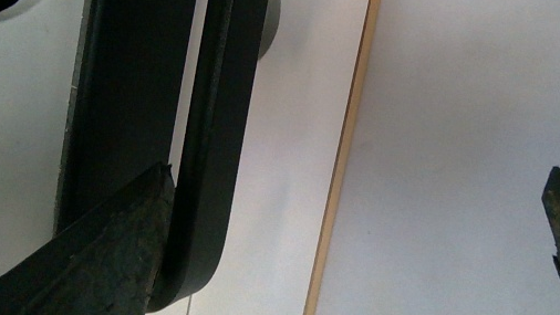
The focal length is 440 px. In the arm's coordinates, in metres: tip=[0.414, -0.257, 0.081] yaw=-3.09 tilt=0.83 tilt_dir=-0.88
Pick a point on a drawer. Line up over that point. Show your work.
Drawer: pixel (20, 116)
Spot straight below the gripper: (488, 166)
Error right in the image ≈ -0.051 m
Error up in the image ≈ 0.013 m
Image right, in the arm's axes = (cos(yaw), sin(yaw)) = (cos(-3.09), sin(-3.09)) = (-0.999, -0.052)
Image up, in the arm's axes = (-sin(yaw), cos(yaw)) = (0.052, -0.999)
Move = error right × image right + error up × image up = -0.051 × (-0.999, -0.052) + 0.013 × (0.052, -0.999) = (0.052, -0.010) m
Target = tip + move = (0.414, -0.257) + (0.052, -0.010) = (0.466, -0.267) m
Distance to move = √(0.052² + (-0.010)²) = 0.053 m
Lined up already (within 0.02 m)? 0.053 ≥ 0.02, so no
